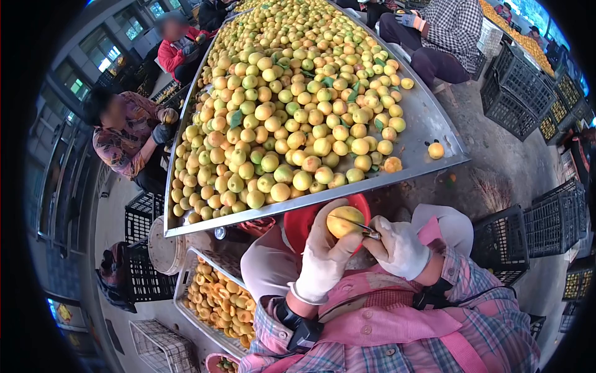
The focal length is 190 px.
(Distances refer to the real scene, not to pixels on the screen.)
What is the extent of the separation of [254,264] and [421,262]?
1.180ft

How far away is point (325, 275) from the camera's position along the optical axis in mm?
235

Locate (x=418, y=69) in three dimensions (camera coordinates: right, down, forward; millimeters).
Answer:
(467, -529, 629)

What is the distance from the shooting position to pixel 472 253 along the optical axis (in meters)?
0.685

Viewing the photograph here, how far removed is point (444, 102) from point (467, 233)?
1.133 m

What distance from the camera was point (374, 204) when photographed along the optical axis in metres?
0.885

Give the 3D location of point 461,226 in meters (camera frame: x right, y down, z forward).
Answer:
(0.361, 0.093, 0.354)

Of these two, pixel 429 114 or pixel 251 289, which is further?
pixel 429 114

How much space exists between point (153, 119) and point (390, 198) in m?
1.303

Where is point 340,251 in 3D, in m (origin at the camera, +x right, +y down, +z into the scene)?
(0.034, 0.083, 0.236)

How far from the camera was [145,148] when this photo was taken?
620mm

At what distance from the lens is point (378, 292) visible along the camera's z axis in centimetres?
33.8

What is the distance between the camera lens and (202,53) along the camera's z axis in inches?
48.58

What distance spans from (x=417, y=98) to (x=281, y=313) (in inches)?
29.90

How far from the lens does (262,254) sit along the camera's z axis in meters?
0.434

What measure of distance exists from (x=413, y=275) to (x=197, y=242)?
2.983 feet

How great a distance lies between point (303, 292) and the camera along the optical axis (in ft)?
0.794

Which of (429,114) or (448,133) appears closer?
(448,133)

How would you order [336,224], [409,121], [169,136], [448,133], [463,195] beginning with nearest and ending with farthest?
[336,224] → [448,133] → [409,121] → [169,136] → [463,195]

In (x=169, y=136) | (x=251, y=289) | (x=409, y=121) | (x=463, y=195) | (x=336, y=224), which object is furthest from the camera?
(x=463, y=195)

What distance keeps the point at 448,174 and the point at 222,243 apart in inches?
50.43

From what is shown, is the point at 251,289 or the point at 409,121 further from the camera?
the point at 409,121

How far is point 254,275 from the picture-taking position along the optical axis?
40.5cm
